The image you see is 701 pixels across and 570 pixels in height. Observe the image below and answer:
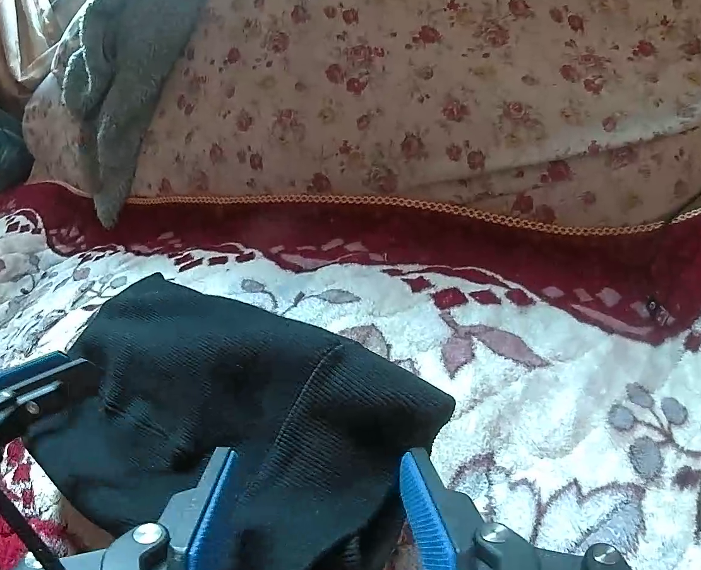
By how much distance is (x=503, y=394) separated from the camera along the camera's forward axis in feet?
0.70

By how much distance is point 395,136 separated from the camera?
0.40 metres

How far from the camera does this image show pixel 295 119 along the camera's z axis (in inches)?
17.20

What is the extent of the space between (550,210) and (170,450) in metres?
0.38

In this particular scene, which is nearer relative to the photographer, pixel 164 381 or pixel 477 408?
pixel 164 381

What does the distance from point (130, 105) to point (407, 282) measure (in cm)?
51.0

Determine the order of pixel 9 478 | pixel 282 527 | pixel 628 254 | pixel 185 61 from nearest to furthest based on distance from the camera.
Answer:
pixel 282 527 → pixel 9 478 → pixel 628 254 → pixel 185 61

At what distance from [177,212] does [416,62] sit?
1.251ft

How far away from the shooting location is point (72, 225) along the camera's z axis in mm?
601

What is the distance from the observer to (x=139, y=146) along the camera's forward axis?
0.54 meters

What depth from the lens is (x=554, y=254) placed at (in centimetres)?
34.2

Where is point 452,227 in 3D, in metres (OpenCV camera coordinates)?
(0.104, -0.061, 0.389)

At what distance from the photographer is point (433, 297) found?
0.30 m

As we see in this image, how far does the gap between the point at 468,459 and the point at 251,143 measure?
43.5 centimetres

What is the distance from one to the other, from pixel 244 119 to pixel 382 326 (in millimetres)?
351

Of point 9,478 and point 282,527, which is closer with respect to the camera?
point 282,527

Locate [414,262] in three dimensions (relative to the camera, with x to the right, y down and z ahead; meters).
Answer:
(0.059, -0.021, 0.355)

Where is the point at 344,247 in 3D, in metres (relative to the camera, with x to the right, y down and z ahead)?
(-0.006, -0.037, 0.382)

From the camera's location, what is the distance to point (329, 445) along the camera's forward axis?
0.14 meters

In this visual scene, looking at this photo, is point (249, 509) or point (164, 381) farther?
point (164, 381)

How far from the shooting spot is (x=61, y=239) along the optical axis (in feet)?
1.92

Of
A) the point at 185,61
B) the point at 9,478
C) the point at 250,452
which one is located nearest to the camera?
the point at 250,452

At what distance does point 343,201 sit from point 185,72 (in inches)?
13.37
